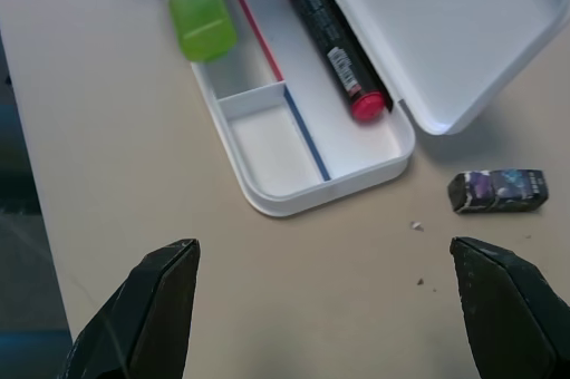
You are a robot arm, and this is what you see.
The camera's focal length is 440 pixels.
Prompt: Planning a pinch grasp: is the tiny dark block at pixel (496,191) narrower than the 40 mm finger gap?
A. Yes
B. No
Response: A

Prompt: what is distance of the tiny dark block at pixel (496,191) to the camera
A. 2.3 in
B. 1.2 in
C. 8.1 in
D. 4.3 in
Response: C

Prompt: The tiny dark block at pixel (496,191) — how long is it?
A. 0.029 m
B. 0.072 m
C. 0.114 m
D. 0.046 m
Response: D

